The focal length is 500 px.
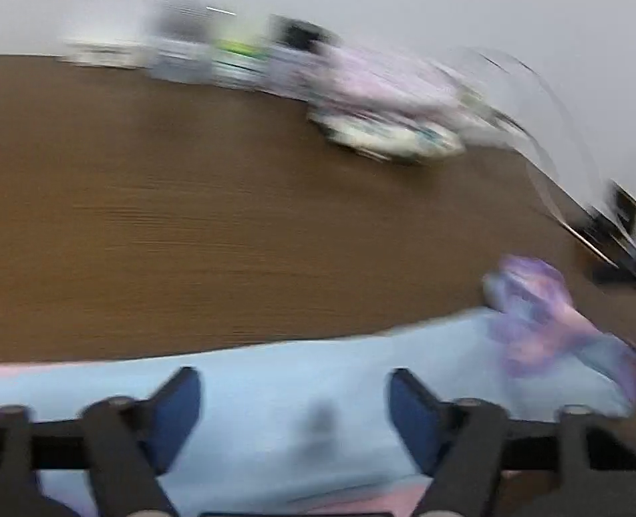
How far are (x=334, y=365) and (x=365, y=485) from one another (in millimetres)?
67

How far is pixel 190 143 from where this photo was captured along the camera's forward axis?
44.5 cm

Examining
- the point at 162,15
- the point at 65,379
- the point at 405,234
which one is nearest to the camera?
the point at 65,379

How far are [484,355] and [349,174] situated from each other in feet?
0.83

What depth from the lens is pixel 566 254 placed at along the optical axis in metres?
0.51

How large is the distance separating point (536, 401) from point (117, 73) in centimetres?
56.1

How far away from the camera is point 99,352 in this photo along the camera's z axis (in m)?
0.23

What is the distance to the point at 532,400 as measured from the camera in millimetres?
290

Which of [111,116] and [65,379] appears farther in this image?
[111,116]

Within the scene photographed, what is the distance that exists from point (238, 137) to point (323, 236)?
163 mm

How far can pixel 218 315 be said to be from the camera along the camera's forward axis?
0.927 ft

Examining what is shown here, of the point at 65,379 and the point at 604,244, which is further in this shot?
the point at 604,244

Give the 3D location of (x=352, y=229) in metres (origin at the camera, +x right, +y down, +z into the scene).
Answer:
(0.028, -0.024, 0.407)

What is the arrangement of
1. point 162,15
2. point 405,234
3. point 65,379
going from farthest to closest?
point 162,15 > point 405,234 > point 65,379

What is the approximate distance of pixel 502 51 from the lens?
77.2 centimetres

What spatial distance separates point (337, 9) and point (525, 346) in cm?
54.2

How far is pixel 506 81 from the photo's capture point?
2.666ft

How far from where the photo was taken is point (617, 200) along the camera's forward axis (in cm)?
60.2

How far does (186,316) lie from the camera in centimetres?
27.3

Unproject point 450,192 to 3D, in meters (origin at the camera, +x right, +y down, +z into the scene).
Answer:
(0.147, -0.073, 0.537)

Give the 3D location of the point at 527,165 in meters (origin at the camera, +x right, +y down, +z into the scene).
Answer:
(0.330, -0.145, 0.730)

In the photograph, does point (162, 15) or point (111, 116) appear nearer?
point (111, 116)

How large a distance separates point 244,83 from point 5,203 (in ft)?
1.26
